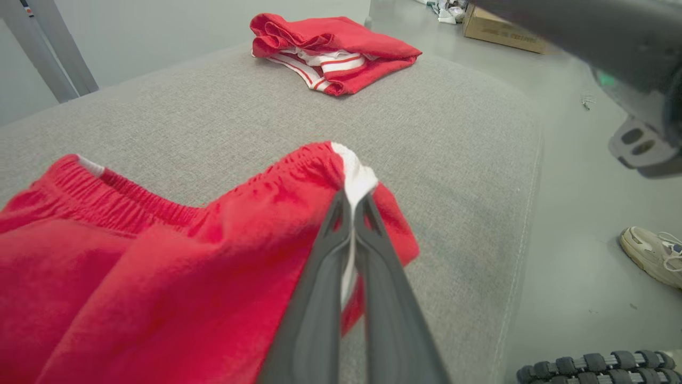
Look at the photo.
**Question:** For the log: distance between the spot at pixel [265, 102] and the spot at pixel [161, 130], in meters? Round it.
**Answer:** ~0.11 m

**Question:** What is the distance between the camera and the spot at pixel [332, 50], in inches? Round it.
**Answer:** ~13 in

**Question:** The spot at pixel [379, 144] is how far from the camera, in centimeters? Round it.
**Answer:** ~27 cm

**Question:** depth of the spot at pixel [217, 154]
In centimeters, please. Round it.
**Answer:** ~22 cm

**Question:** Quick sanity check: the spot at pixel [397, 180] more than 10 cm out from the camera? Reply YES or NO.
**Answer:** YES

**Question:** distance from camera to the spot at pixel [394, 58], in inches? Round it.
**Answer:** ~16 in

